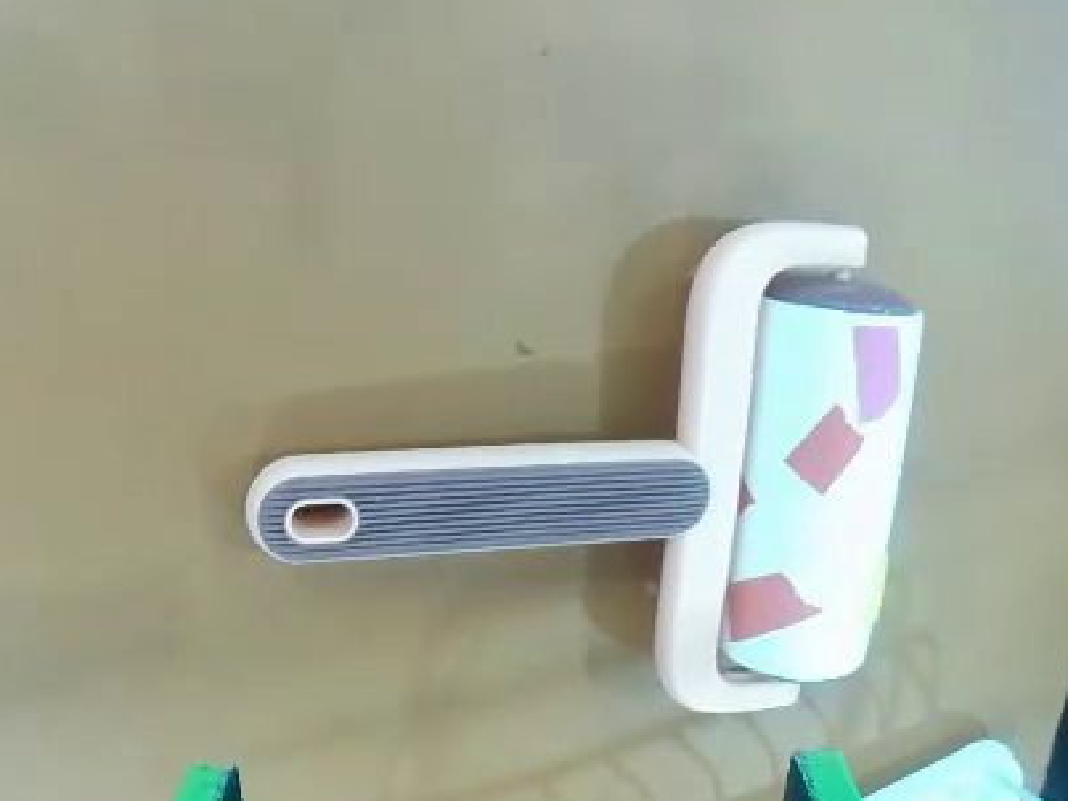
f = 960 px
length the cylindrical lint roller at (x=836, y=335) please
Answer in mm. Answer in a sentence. The span of the cylindrical lint roller at (x=836, y=335) along its longest direction is 107 mm.
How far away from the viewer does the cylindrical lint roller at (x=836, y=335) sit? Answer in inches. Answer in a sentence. The cylindrical lint roller at (x=836, y=335) lies at roughly 8.7 in from the camera.
